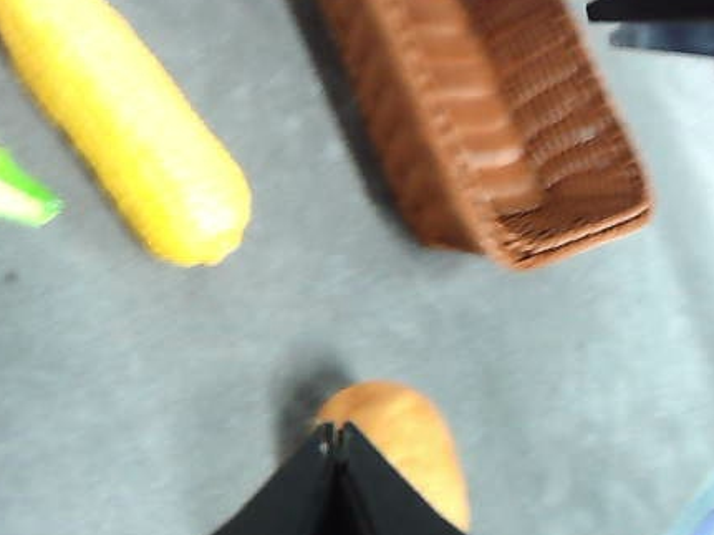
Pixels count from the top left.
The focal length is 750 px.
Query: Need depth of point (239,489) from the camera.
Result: 28.3 cm
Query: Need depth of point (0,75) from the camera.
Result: 28.1 cm
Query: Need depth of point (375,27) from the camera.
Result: 36.4 cm
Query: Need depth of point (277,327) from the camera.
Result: 32.3 cm
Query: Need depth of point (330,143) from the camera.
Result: 38.9 cm
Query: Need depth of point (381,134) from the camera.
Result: 39.8 cm
